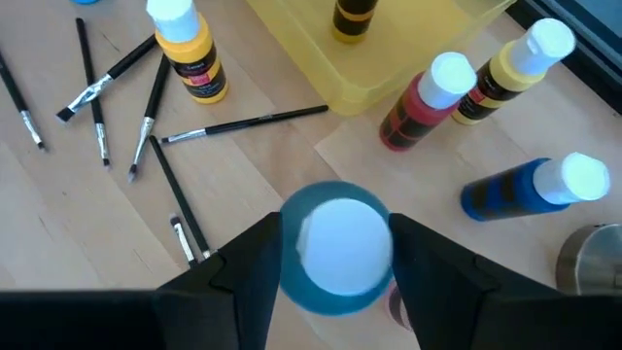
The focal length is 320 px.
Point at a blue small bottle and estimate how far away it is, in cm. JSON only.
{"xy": [540, 186], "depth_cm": 18.4}
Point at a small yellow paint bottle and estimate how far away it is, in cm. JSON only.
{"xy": [515, 69], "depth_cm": 20.7}
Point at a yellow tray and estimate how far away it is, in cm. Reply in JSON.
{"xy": [355, 73], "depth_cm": 28.5}
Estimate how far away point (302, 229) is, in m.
0.091
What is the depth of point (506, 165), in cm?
27.3
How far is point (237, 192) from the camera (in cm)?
25.3
